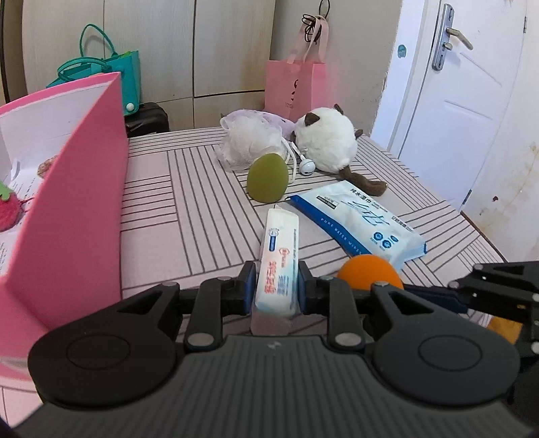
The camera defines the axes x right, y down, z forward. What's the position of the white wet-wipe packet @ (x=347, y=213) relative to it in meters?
0.064, 0.005, 0.211
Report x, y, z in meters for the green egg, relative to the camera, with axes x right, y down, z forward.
-0.004, -0.033, 0.228
